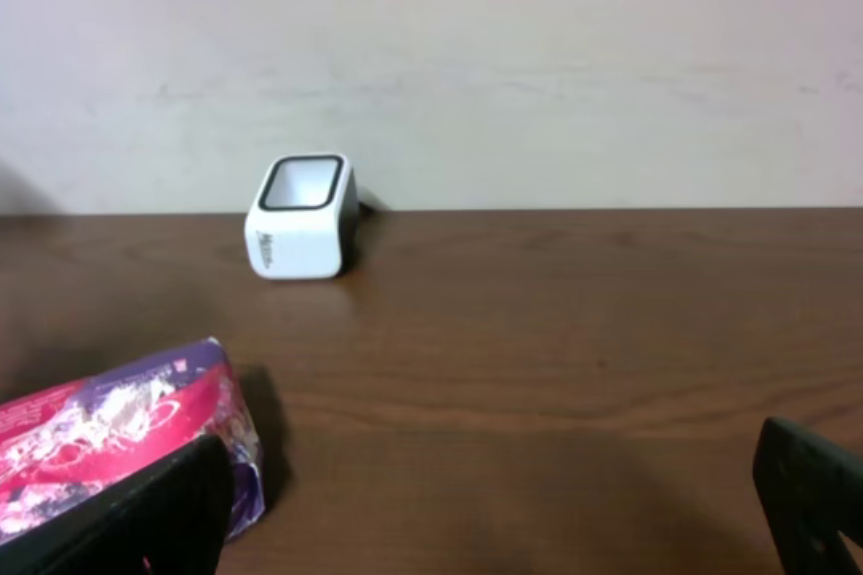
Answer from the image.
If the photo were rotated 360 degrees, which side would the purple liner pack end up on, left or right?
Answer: Left
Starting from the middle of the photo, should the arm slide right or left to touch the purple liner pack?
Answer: Left
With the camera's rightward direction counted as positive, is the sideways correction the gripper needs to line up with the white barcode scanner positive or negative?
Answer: Negative
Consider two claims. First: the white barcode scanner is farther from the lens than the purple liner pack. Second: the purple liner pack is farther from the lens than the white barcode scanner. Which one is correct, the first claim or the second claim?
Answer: The first claim
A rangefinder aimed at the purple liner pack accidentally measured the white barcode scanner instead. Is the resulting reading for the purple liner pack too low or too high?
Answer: Too high
